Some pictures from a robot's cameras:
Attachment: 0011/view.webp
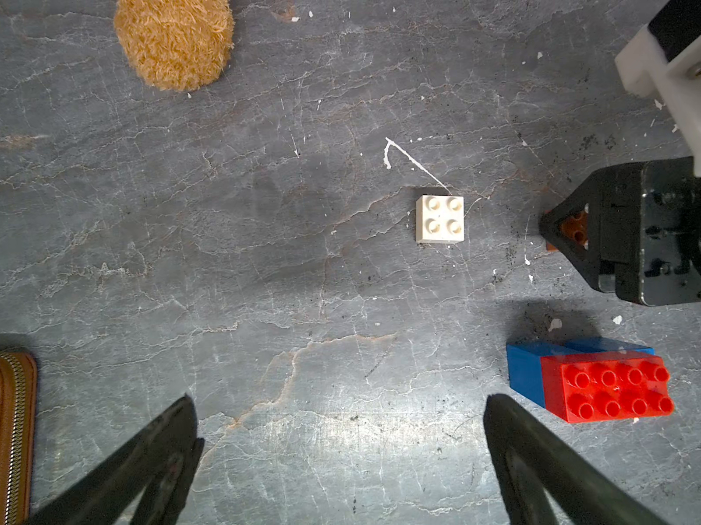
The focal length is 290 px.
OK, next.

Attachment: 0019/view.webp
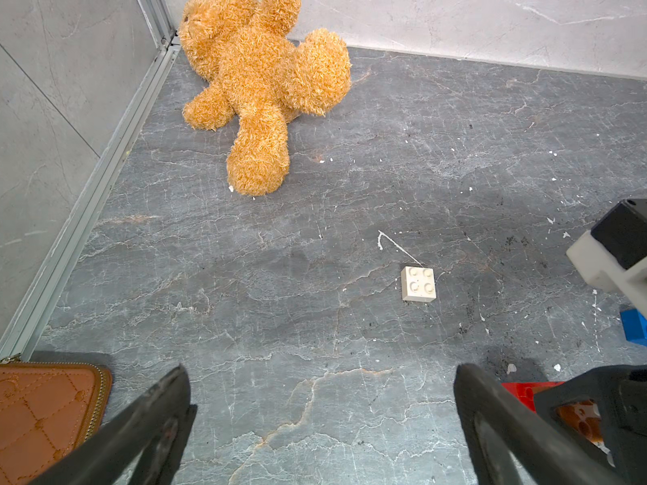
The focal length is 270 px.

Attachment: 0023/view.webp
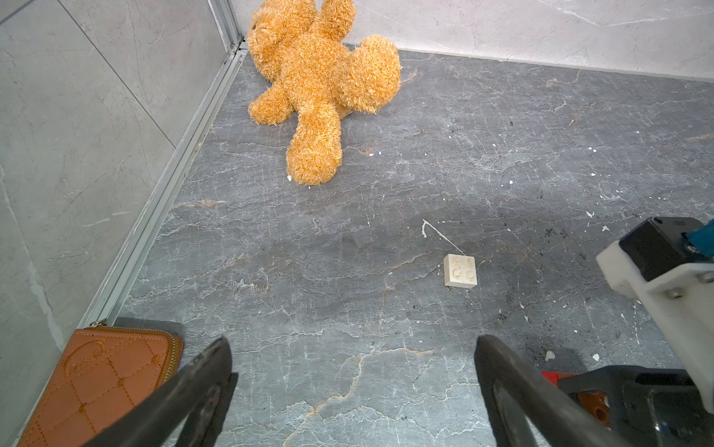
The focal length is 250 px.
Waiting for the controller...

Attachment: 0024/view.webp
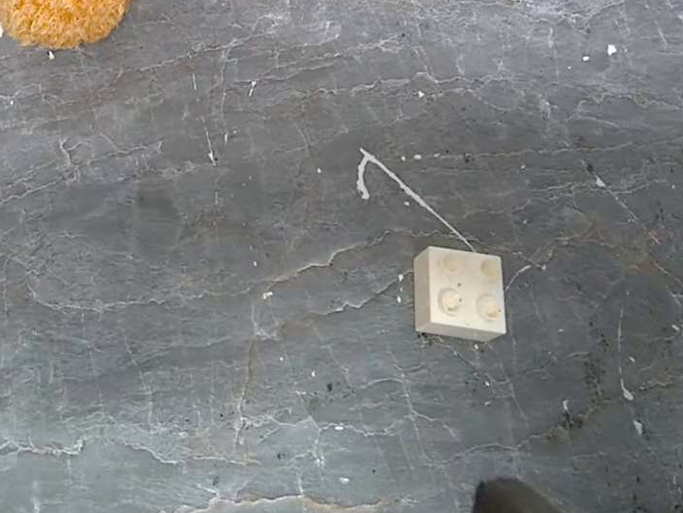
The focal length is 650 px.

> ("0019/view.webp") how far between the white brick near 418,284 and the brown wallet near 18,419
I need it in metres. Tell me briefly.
Somewhere around 0.364 m.
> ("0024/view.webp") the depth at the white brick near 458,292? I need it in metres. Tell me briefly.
Close to 0.303 m.
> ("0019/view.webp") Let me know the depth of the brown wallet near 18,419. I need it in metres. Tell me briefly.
About 0.221 m.
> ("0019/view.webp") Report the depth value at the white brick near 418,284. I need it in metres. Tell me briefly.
Approximately 0.297 m.
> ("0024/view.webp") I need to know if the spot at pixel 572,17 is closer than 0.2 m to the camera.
no
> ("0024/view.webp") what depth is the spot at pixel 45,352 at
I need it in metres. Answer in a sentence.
The camera is 0.265 m from the spot at pixel 45,352.
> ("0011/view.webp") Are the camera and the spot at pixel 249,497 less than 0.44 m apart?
yes
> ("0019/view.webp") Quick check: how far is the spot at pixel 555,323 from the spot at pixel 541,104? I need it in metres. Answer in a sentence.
It's about 0.372 m.
